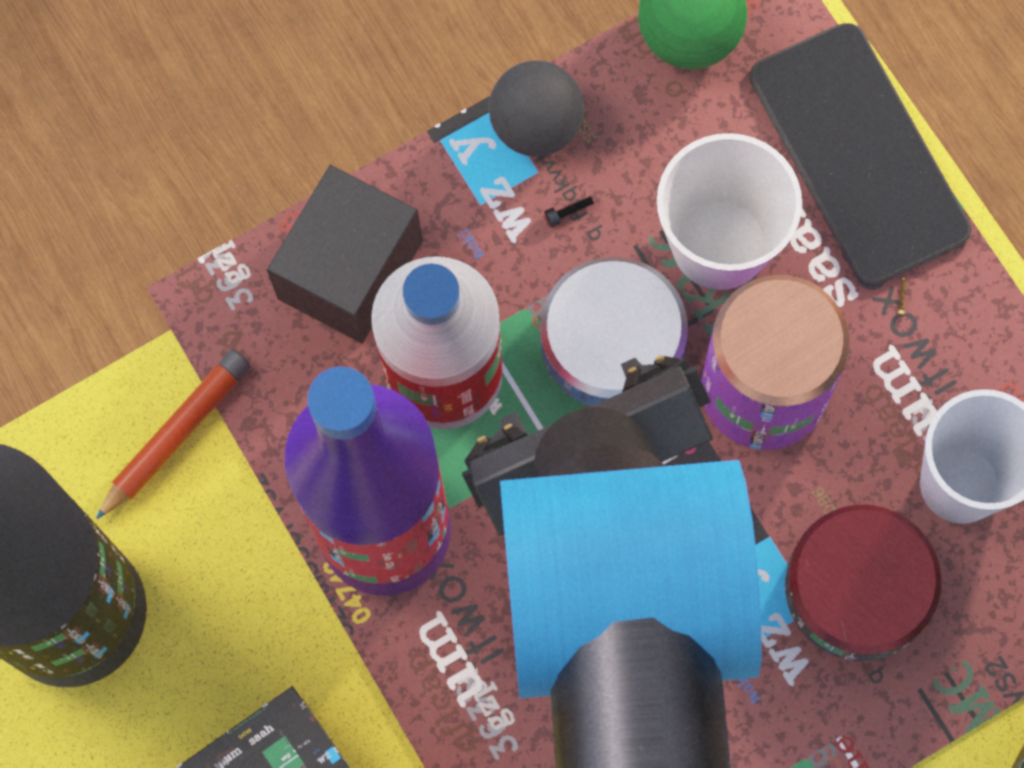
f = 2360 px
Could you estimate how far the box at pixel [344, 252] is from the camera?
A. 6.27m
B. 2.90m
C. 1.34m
C. 1.34m

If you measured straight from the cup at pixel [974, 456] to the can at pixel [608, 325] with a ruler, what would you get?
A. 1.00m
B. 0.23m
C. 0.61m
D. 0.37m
B. 0.23m

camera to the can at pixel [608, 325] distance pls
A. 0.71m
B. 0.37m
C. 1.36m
C. 1.36m

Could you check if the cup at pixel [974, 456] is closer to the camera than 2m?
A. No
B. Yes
B. Yes

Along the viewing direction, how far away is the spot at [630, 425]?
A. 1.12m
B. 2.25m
A. 1.12m

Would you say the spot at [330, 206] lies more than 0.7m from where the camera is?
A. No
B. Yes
B. Yes

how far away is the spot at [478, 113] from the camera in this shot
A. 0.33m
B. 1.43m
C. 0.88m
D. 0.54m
B. 1.43m

